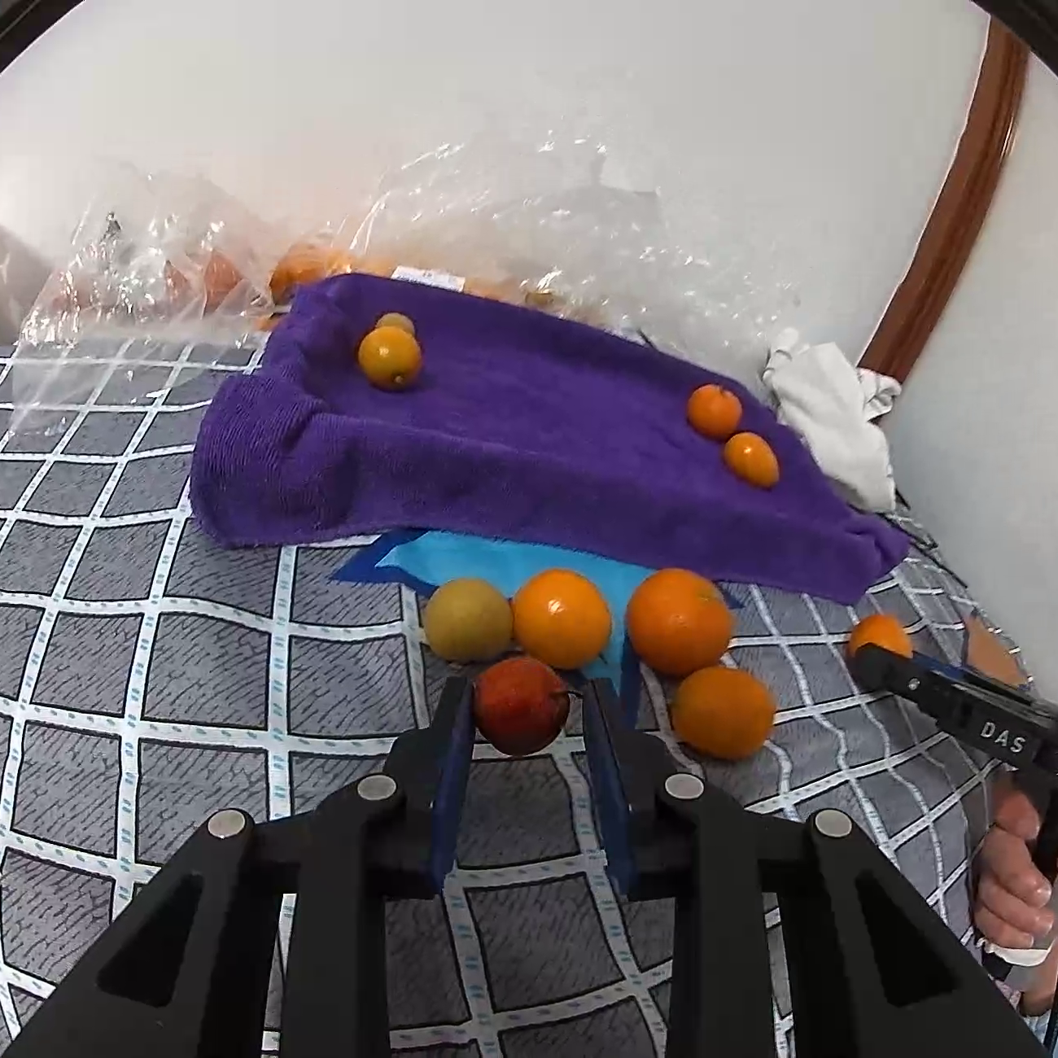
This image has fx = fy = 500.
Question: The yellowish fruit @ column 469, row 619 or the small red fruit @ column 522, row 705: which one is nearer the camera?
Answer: the small red fruit

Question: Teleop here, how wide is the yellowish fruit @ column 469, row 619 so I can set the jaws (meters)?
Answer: 0.026 m

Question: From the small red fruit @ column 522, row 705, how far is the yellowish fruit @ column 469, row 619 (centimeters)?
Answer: 4.1 cm

